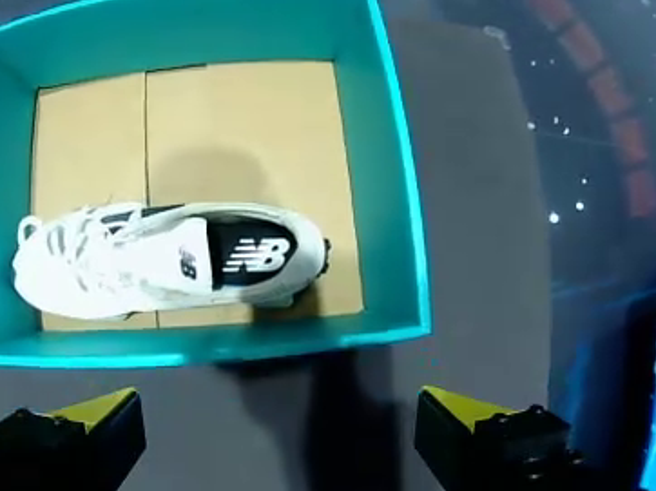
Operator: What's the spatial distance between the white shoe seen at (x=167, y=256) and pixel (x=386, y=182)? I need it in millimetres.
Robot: 181mm
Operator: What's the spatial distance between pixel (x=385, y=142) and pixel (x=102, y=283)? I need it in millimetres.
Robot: 255mm
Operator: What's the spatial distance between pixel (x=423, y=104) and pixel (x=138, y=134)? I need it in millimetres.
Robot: 330mm
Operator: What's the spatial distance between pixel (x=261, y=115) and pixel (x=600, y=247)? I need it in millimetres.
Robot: 534mm
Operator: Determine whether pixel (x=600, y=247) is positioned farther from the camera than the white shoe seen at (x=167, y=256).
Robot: yes
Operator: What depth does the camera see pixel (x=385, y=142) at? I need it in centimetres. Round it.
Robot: 30cm
